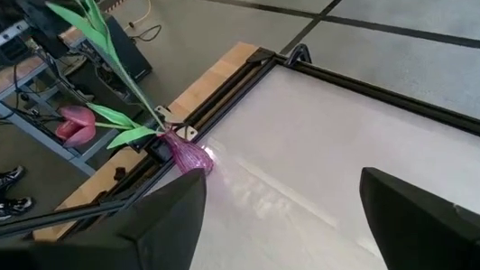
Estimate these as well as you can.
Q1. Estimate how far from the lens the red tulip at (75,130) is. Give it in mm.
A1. Around 392 millimeters.

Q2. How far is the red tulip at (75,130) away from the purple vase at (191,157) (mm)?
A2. About 236 millimeters, straight-line.

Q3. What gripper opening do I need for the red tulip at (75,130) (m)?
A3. About 0.048 meters.

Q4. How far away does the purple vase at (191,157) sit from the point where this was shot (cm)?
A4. Roughly 59.2 centimeters.

